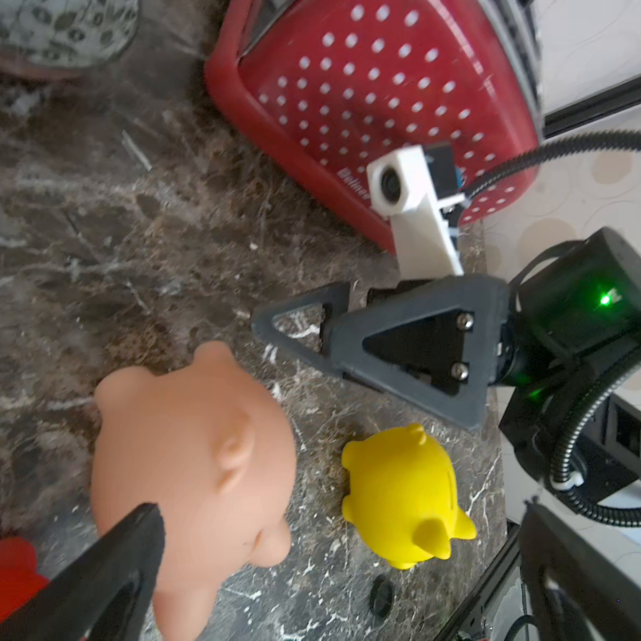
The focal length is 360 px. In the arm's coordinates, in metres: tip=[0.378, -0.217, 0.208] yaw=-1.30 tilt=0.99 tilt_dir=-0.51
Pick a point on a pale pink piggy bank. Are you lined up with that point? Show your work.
Pale pink piggy bank: pixel (193, 446)
Where the gripper would land if lowered straight down: (182, 469)
Gap right in the image ≈ 0.005 m
Gap up in the image ≈ 0.009 m
Image right, in the arm's axes = (cos(yaw), sin(yaw)) = (cos(-1.30), sin(-1.30)) = (0.267, -0.964)
Image up, in the arm's axes = (-sin(yaw), cos(yaw)) = (0.964, 0.267)
Move = gap right × image right + gap up × image up = 0.005 × (0.267, -0.964) + 0.009 × (0.964, 0.267) = (0.010, -0.002) m
Target = tip + move = (0.378, -0.217) + (0.010, -0.002) = (0.388, -0.219) m
Distance to move = √(0.010² + (-0.002)²) = 0.010 m
Lined up (within 0.02 m)? 0.010 < 0.02, so yes
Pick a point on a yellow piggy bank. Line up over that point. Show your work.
Yellow piggy bank: pixel (400, 506)
Where the gripper would land if lowered straight down: (182, 469)
Gap right in the image ≈ 0.211 m
Gap up in the image ≈ -0.066 m
Image right, in the arm's axes = (cos(yaw), sin(yaw)) = (cos(-1.30), sin(-1.30)) = (0.267, -0.964)
Image up, in the arm's axes = (-sin(yaw), cos(yaw)) = (0.964, 0.267)
Move = gap right × image right + gap up × image up = 0.211 × (0.267, -0.964) + (-0.066) × (0.964, 0.267) = (-0.007, -0.221) m
Target = tip + move = (0.378, -0.217) + (-0.007, -0.221) = (0.371, -0.438) m
Distance to move = √((-0.007)² + (-0.221)²) = 0.221 m
Lined up to begin with (within 0.02 m)? 0.221 ≥ 0.02, so no
